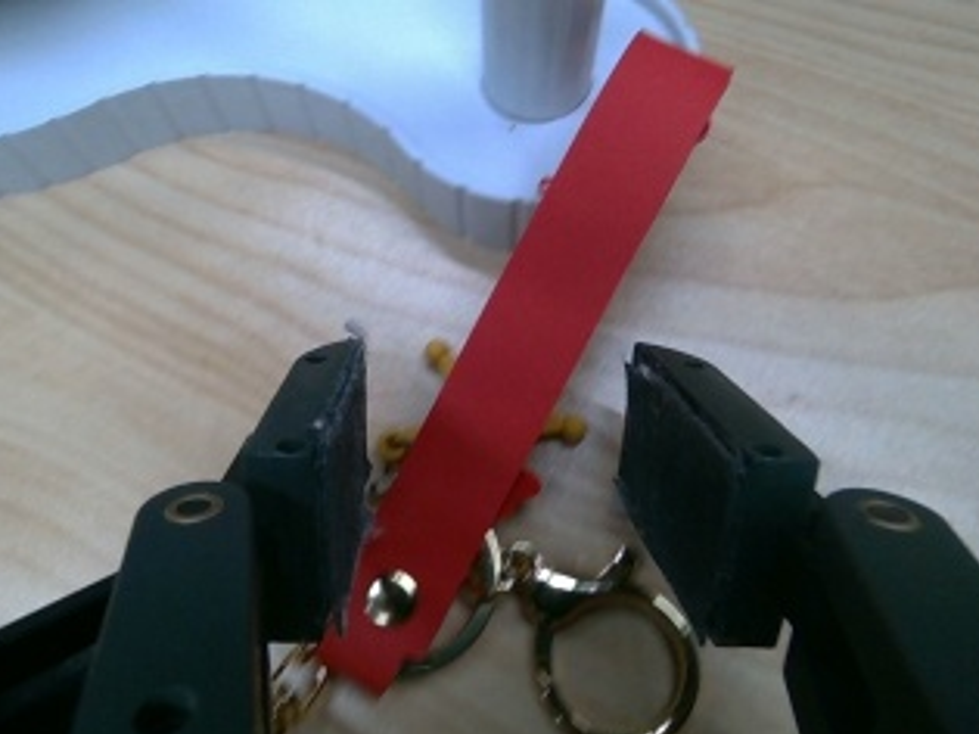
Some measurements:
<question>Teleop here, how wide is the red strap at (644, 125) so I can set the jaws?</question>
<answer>0.6 inches</answer>
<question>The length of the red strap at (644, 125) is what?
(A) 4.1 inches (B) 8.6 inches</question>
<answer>(A) 4.1 inches</answer>
